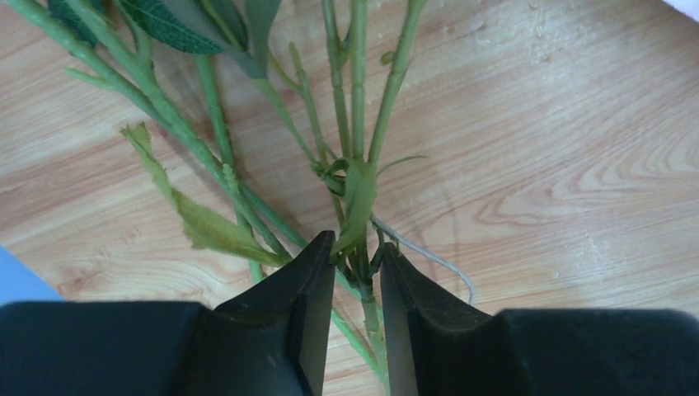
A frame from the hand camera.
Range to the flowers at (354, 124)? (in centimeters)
13 cm
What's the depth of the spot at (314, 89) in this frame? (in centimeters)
13 cm
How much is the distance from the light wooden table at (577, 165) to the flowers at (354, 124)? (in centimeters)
9 cm
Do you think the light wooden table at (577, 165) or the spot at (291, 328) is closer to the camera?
the spot at (291, 328)
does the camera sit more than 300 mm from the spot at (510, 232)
nope
